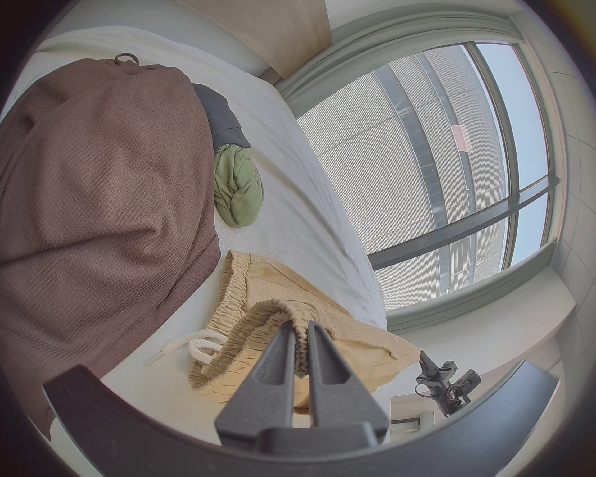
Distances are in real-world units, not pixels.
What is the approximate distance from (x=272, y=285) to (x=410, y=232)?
146.2cm

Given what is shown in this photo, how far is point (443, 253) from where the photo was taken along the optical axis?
1.152 m

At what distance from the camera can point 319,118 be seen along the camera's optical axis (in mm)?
940

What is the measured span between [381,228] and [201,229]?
4.644 ft

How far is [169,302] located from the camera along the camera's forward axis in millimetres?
118

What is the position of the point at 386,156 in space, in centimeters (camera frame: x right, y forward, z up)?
(62.9, 98.4, 58.9)

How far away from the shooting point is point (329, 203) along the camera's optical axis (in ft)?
2.537

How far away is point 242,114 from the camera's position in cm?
33.6

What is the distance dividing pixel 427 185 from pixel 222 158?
1421 mm

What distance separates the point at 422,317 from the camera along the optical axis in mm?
1396

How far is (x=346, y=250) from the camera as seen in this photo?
2.369 feet

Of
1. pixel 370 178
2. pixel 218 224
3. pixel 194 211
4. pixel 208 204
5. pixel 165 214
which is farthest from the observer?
pixel 370 178

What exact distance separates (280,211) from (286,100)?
957mm

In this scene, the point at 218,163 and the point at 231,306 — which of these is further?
the point at 218,163

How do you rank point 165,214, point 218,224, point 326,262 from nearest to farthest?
point 165,214 → point 218,224 → point 326,262

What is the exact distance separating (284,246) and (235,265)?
0.143 meters

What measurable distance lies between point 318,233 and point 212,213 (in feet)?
1.105

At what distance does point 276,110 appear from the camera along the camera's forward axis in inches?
23.93

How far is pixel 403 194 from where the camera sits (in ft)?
3.604

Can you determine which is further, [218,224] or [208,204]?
[218,224]

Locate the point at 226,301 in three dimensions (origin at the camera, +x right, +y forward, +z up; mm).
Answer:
(-74, 152, -64)

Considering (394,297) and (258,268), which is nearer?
(258,268)

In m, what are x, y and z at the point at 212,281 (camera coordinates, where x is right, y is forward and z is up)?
(-0.100, 0.171, -0.050)
